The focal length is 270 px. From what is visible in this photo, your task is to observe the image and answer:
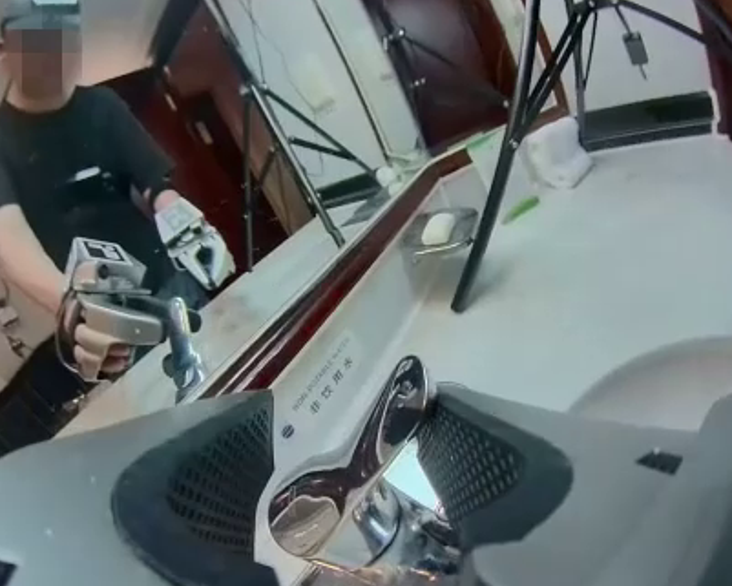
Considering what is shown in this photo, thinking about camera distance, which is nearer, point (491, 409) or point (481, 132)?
point (491, 409)

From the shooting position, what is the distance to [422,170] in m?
0.41

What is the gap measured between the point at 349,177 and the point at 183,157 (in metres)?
1.06

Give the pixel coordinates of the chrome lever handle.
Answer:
(353, 471)

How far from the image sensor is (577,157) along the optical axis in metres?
0.44

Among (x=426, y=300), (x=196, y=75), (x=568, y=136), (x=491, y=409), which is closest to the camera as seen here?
(x=491, y=409)

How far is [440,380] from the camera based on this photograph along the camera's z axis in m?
0.27

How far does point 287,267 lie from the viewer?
66.5 cm

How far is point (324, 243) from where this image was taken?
688mm

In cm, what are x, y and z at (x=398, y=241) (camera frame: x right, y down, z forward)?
(4.0, -6.2, 32.9)

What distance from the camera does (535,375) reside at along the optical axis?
22.7cm

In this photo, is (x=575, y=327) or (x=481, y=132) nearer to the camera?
(x=575, y=327)

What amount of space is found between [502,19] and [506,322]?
72.7 centimetres

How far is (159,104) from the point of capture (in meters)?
1.01

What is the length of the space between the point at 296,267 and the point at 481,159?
457mm

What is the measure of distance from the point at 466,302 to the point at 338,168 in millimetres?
639

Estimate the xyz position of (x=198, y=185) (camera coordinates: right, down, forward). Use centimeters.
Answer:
(-91.6, -56.9, 125.3)

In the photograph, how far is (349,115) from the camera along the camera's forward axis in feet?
2.28
